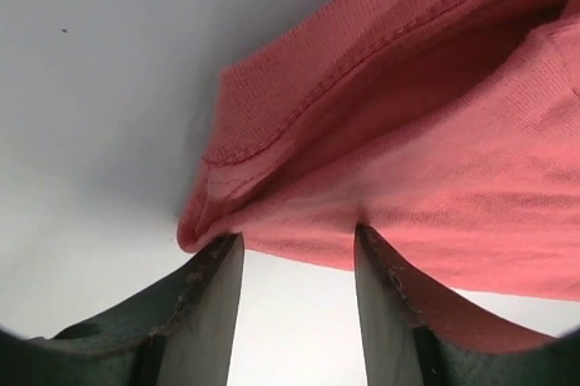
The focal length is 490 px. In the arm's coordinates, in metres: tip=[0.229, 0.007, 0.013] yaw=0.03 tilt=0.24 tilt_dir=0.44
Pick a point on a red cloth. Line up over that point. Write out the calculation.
Red cloth: pixel (491, 103)
Going straight down, the gripper lands at: (294, 234)
Error right in the picture ≈ 0.046 m
Error up in the picture ≈ 0.049 m
Picture right, in the arm's axes = (cos(yaw), sin(yaw)) = (cos(0.03), sin(0.03)) = (1.000, 0.030)
Picture up, in the arm's axes = (-sin(yaw), cos(yaw)) = (-0.030, 1.000)
Move = error right · picture right + error up · picture up = 0.046 · (1.000, 0.030) + 0.049 · (-0.030, 1.000) = (0.045, 0.050) m
Goal = tip + move = (0.229, 0.007) + (0.045, 0.050) = (0.274, 0.057) m
Distance to move = √(0.045² + 0.050²) = 0.067 m
Lined up before the move (within 0.02 m)? 0.067 ≥ 0.02, so no
